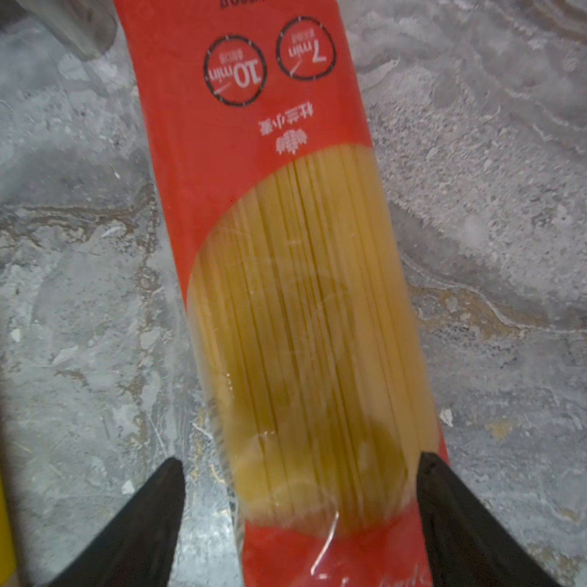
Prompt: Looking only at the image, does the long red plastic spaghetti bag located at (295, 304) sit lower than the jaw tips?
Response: nope

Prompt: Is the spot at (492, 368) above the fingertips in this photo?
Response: yep

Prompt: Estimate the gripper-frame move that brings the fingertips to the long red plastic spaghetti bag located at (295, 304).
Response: right: 0.001 m, up: 0.033 m and forward: 0.035 m

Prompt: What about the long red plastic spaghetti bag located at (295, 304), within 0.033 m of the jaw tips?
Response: nope

